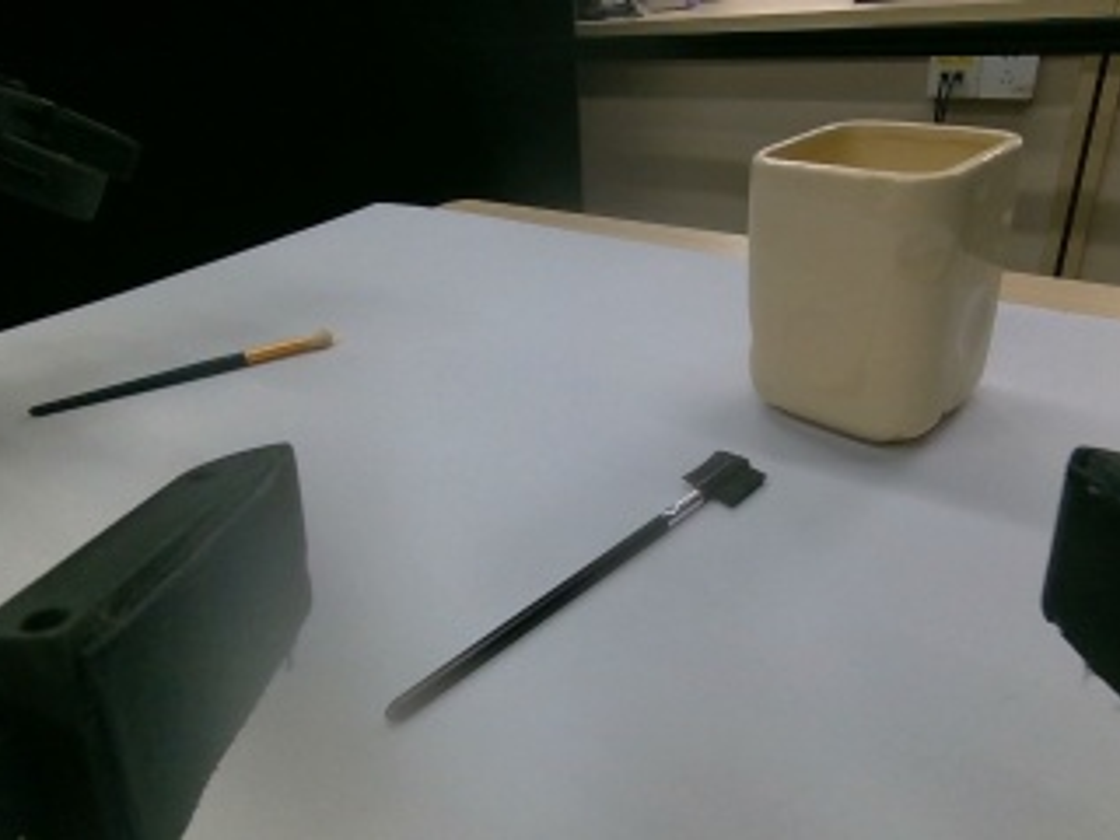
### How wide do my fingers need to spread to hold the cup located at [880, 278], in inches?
I'd say 3.8 inches.

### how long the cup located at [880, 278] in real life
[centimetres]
About 13.8 centimetres.

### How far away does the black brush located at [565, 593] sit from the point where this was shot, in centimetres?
The black brush located at [565, 593] sits about 25.2 centimetres away.

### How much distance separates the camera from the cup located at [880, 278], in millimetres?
Depth: 269 millimetres.

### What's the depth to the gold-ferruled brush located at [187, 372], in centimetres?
Depth: 42.5 centimetres.

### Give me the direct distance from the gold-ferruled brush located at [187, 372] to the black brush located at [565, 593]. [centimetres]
My estimate is 29.2 centimetres.

